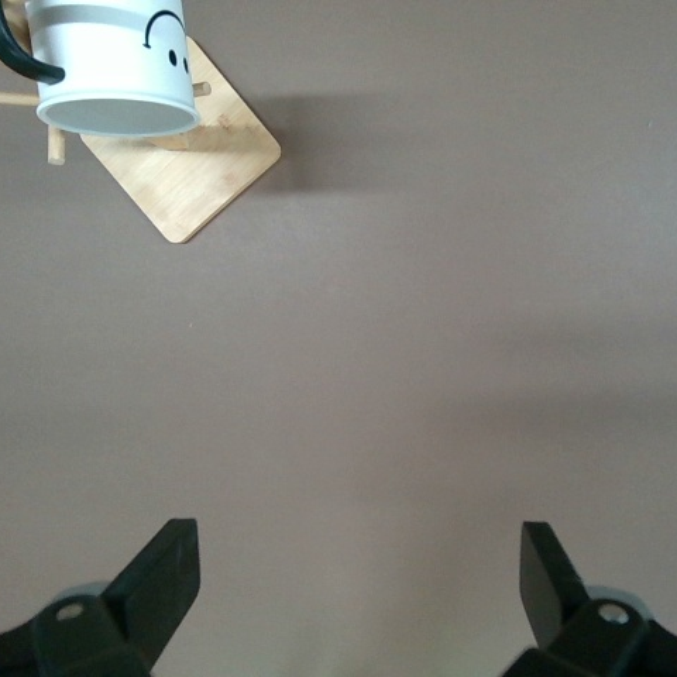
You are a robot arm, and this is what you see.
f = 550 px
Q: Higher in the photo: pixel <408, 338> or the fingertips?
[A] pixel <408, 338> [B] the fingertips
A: A
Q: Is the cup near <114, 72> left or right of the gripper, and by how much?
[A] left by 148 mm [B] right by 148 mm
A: A
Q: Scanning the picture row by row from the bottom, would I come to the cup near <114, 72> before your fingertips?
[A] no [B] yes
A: A
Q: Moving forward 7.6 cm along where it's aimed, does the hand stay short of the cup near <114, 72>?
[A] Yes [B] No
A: A
